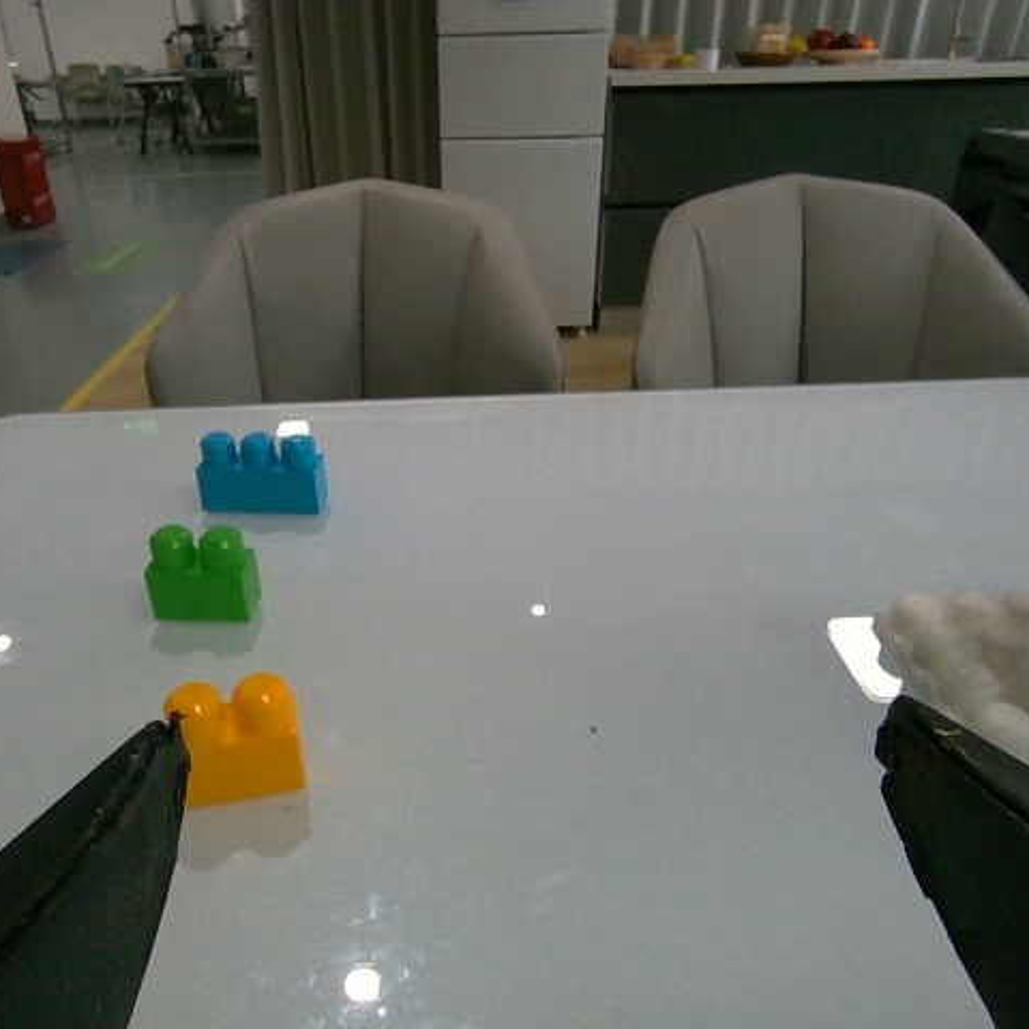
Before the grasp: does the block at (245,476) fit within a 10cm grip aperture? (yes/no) yes
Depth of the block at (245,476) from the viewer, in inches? Somewhere near 26.2in.
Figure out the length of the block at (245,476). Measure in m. I'd say 0.100m.
